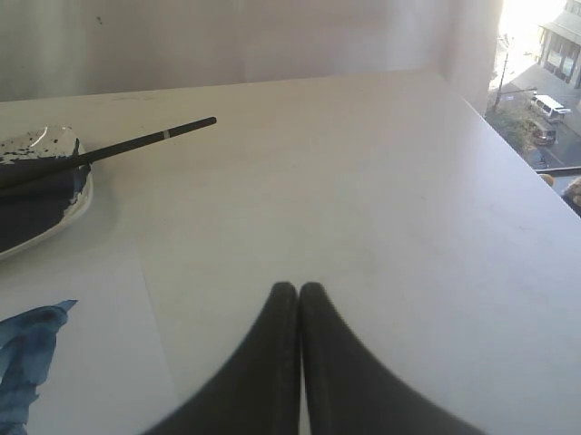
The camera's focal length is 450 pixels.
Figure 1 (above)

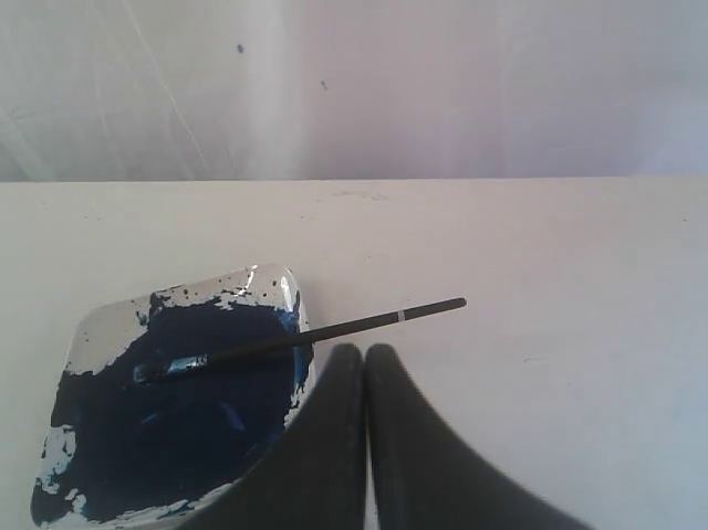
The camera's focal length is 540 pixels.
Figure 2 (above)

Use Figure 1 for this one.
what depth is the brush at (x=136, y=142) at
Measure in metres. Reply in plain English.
It's roughly 0.493m from the lens.

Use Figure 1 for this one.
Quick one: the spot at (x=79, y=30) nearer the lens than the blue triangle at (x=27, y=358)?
No.

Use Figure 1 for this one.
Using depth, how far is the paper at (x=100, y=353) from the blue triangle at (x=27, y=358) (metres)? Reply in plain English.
Approximately 0.049m.

